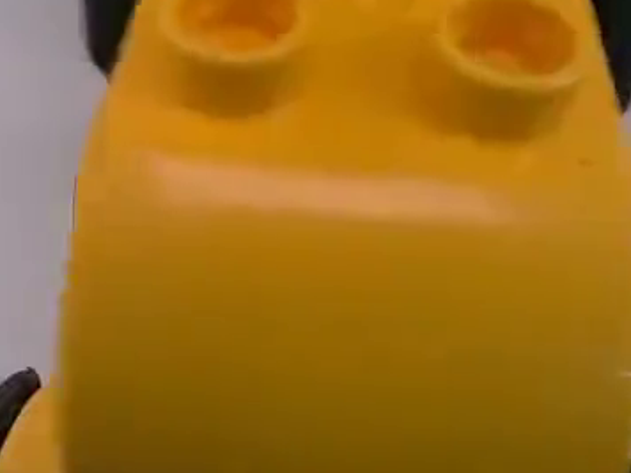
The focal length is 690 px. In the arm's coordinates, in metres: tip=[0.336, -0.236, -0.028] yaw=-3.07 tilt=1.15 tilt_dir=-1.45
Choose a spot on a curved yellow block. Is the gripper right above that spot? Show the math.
Curved yellow block: at (355, 344)
Spot straight below the gripper: (266, 404)
Gap right in the picture ≈ 0.012 m
Gap up in the picture ≈ -0.018 m, after correcting for the viewing angle (in raw pixels, the point is above the landing spot)
Picture right, in the arm's axes = (cos(yaw), sin(yaw)) = (cos(-3.07), sin(-3.07)) = (-0.997, -0.072)
Picture up, in the arm's axes = (-sin(yaw), cos(yaw)) = (0.072, -0.997)
Move = gap right · picture right + gap up · picture up = 0.012 · (-0.997, -0.072) + (-0.018) · (0.072, -0.997) = (-0.013, 0.017) m
Goal = tip + move = (0.336, -0.236) + (-0.013, 0.017) = (0.323, -0.219) m
Distance to move = √((-0.013)² + 0.017²) = 0.021 m
Lined up (within 0.02 m)? 0.021 ≥ 0.02, so no
